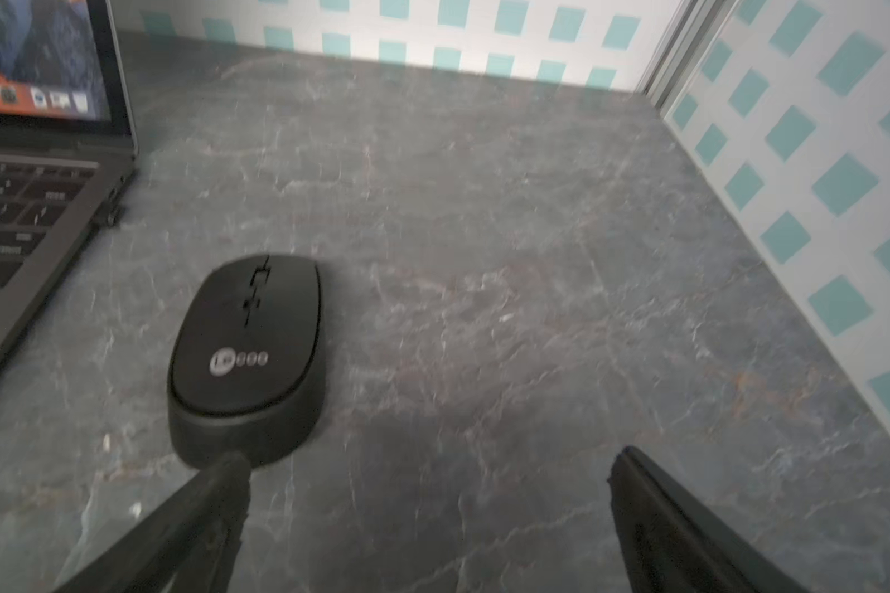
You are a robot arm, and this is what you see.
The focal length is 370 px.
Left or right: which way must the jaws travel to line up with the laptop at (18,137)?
Left
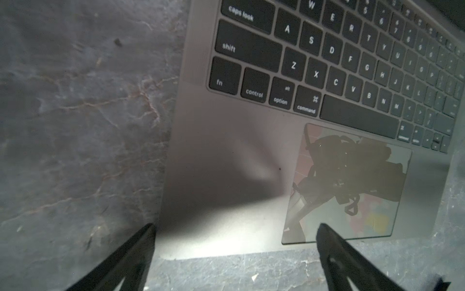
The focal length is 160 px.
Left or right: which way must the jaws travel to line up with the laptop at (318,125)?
Right
